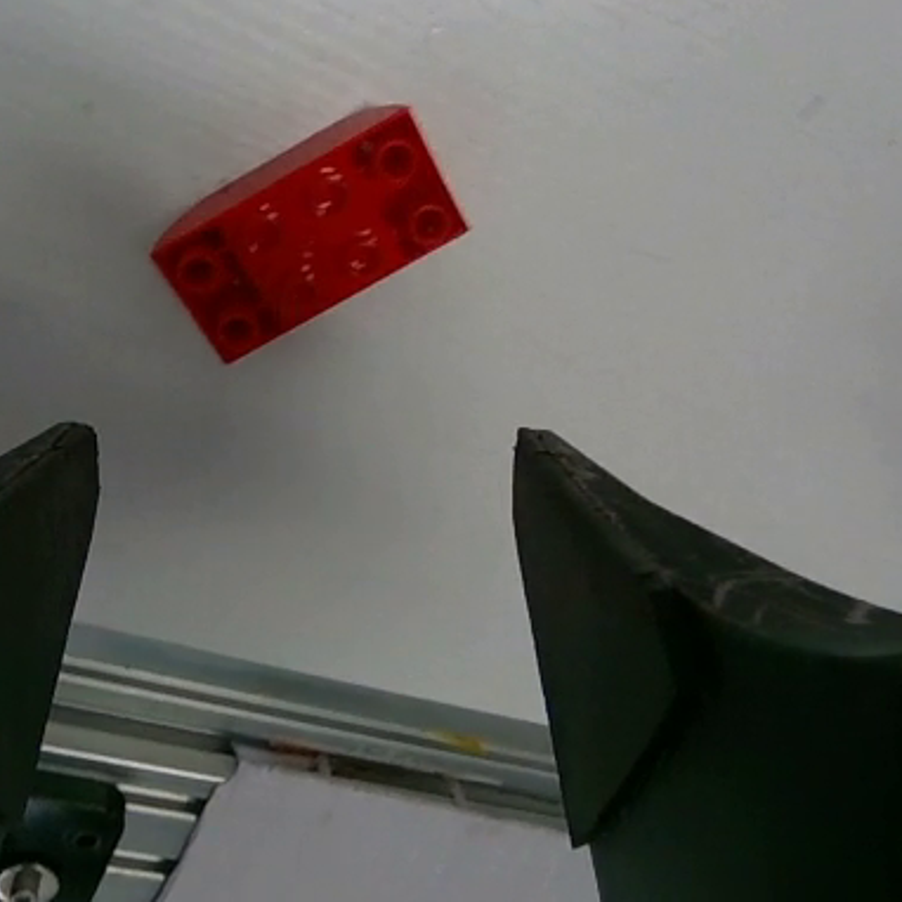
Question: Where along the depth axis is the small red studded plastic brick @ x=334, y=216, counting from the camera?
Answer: 19.9 centimeters

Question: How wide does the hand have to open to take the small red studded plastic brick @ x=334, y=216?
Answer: 3.4 centimeters

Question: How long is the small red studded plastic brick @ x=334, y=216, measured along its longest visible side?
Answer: 6.2 centimeters

